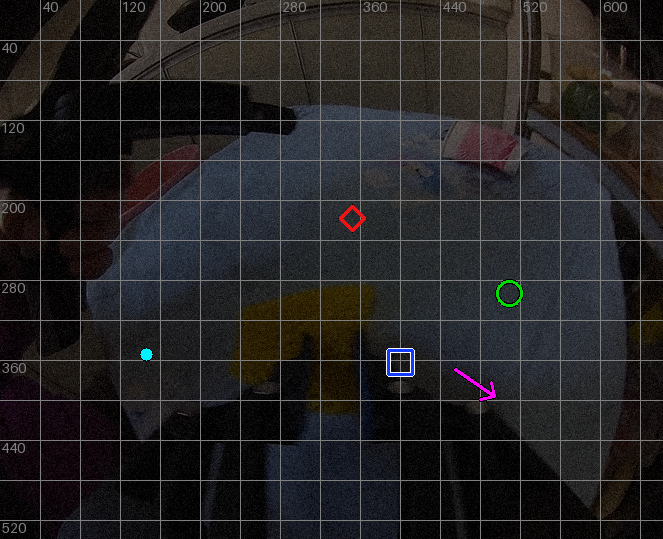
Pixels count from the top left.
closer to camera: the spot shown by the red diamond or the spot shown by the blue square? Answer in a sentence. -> Pretty sure it's the spot shown by the blue square.
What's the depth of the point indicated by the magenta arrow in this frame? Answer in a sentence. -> It's about 100 millimetres away.
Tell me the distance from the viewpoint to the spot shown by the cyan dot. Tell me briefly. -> Around 147 millimetres.
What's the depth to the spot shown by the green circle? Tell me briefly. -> Around 133 millimetres.
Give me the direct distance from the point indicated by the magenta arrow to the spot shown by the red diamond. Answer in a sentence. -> That's roughly 159 millimetres.
